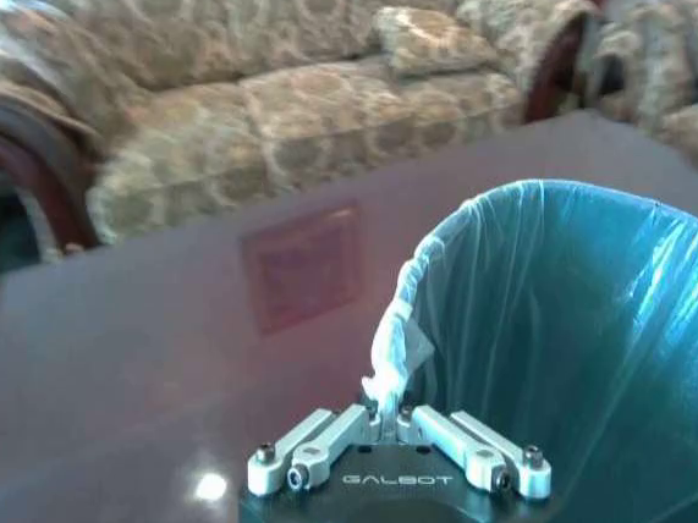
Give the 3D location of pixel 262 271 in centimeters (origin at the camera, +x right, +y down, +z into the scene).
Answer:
(-18.2, 1.6, 84.0)

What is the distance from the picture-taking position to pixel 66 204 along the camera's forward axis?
1.220 m

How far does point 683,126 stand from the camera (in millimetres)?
1390

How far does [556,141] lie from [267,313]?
977mm

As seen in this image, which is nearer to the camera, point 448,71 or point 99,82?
point 99,82

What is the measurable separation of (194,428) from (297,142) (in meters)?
0.901

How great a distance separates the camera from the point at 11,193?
116.7cm

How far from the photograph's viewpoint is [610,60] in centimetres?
153.8

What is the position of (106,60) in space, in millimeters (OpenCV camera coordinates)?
(-823, -513, 1383)

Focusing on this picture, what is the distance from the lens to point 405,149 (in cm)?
148.6

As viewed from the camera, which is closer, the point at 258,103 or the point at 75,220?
the point at 75,220

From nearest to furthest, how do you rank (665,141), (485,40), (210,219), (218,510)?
(218,510) < (210,219) < (665,141) < (485,40)

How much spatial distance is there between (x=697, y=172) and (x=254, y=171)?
1300 millimetres

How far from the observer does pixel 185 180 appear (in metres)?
1.269

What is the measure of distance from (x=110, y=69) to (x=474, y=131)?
1.319m

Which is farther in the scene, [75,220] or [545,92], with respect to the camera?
[545,92]

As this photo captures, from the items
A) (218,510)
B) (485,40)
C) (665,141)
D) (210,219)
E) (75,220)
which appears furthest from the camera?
(485,40)

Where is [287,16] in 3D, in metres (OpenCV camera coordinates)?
(-0.266, -0.800, 1.746)

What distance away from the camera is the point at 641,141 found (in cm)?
118.3

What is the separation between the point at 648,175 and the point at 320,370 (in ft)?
3.272

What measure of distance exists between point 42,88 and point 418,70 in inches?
50.26

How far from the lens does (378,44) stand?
189.1cm

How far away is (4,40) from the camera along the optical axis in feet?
3.749
